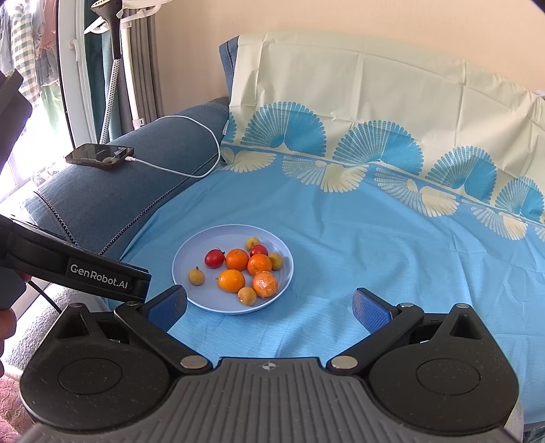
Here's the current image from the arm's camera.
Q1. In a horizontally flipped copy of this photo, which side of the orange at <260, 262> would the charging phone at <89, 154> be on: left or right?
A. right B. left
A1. A

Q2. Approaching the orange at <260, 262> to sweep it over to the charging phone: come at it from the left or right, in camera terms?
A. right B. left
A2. A

